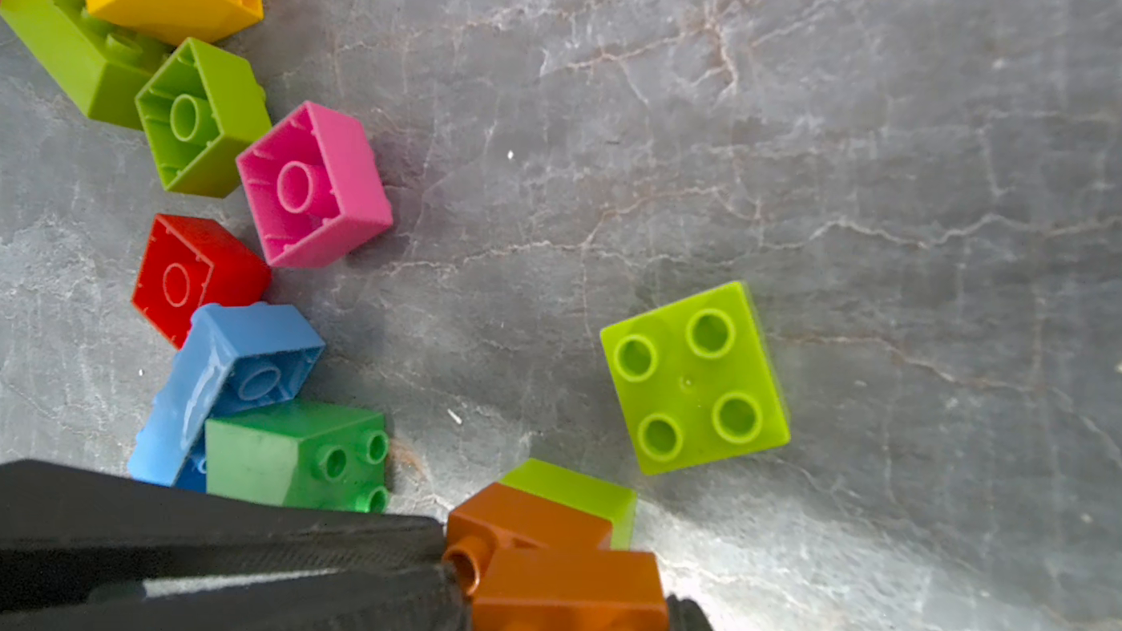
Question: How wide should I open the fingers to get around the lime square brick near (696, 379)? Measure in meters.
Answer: Approximately 0.032 meters.

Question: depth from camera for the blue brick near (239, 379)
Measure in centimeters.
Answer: 16.1 centimeters, roughly.

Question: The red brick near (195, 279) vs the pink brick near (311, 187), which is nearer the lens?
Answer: That's the pink brick.

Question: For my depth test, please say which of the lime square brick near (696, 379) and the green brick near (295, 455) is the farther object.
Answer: The green brick is further away.

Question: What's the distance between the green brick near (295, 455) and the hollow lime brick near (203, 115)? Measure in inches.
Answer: Approximately 4.0 inches.

